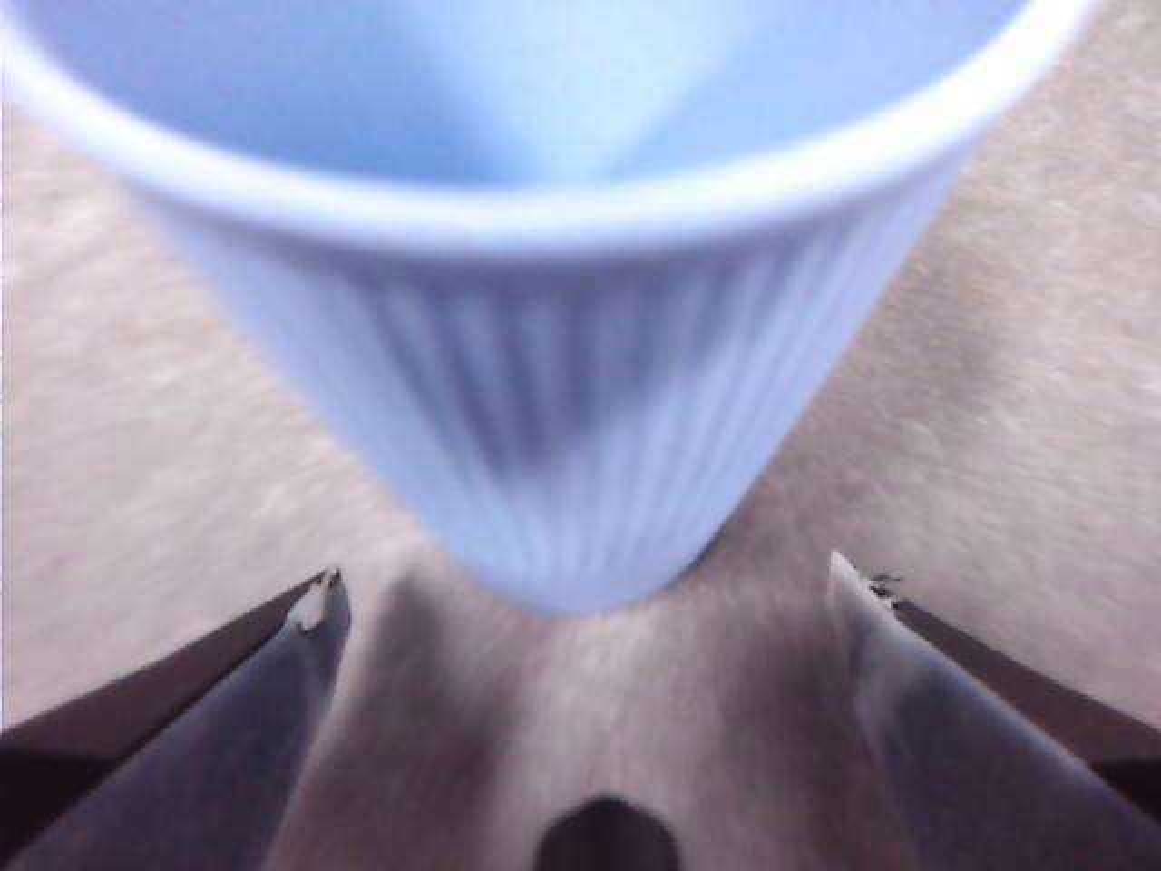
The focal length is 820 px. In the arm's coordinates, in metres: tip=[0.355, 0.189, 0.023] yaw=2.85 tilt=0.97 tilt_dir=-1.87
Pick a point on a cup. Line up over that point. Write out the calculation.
Cup: pixel (546, 363)
Spot straight below the gripper: (594, 591)
Gap right in the image ~ -0.004 m
Gap up in the image ~ -0.021 m, ignoring height (the point only appears above the landing spot because of the viewpoint)
Image right, in the arm's axes = (cos(yaw), sin(yaw)) = (cos(2.85), sin(2.85)) = (-0.958, 0.287)
Image up, in the arm's axes = (-sin(yaw), cos(yaw)) = (-0.287, -0.958)
Move = gap right * image right + gap up * image up = -0.004 * (-0.958, 0.287) + (-0.021) * (-0.287, -0.958) = (0.010, 0.019) m
New position = tip + move = (0.355, 0.189) + (0.010, 0.019) = (0.365, 0.208) m
Length of the move = sqrt(0.010**2 + 0.019**2) = 0.021 m
Lined up already (within 0.02 m)? 0.021 >= 0.02, so no
